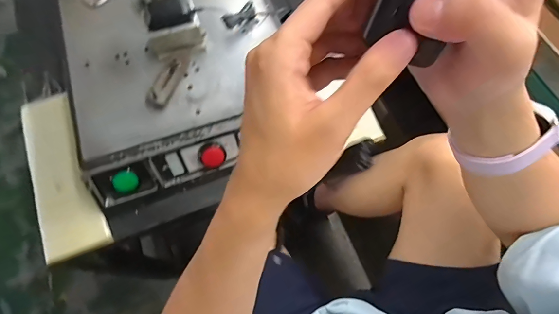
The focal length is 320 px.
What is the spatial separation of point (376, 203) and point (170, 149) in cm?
36.6

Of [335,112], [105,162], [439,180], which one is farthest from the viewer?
[105,162]

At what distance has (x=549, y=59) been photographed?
53.5 centimetres

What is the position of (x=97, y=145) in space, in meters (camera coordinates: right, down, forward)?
(-0.273, -0.018, 0.496)

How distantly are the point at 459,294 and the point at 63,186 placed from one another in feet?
2.072

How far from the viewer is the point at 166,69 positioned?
1.701 ft

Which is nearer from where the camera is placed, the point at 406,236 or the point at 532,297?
the point at 532,297

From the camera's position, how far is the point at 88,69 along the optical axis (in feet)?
1.762

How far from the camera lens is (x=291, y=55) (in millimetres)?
169

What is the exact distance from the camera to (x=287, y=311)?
1.957 feet

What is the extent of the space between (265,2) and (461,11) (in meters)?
0.539

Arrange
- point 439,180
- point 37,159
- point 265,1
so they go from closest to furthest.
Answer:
point 439,180 → point 37,159 → point 265,1

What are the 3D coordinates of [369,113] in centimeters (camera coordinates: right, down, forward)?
(17.0, -8.3, 60.0)

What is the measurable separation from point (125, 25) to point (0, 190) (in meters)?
0.977

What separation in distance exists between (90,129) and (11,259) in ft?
3.026

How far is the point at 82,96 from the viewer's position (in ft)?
1.697

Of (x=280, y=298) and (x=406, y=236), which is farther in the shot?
(x=280, y=298)

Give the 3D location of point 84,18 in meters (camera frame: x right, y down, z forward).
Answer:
(-0.339, -0.242, 0.578)

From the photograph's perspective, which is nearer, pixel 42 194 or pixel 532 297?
pixel 532 297

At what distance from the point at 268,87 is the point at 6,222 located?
1.360 meters

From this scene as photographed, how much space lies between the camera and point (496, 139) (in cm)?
23.5

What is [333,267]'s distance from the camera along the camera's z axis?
43.77 inches

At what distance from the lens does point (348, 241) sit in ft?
3.916
